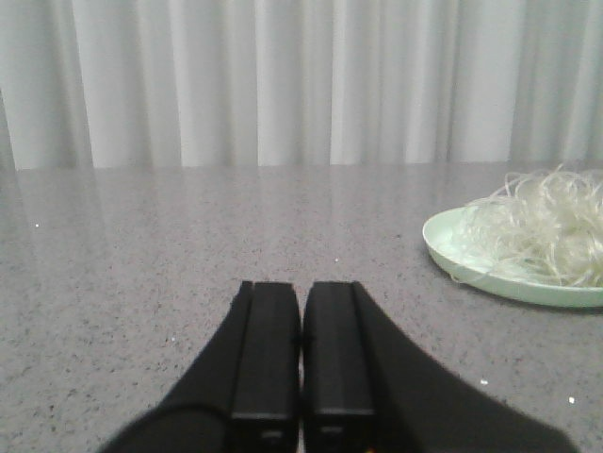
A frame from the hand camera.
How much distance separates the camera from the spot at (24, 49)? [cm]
74.2
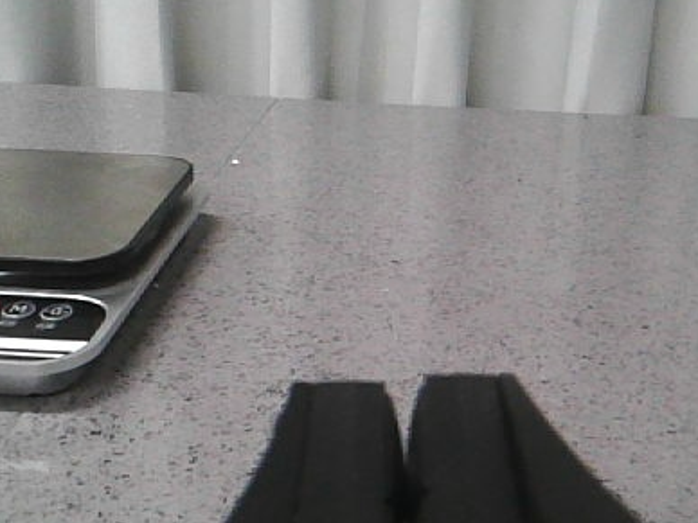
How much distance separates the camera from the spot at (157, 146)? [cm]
63.5
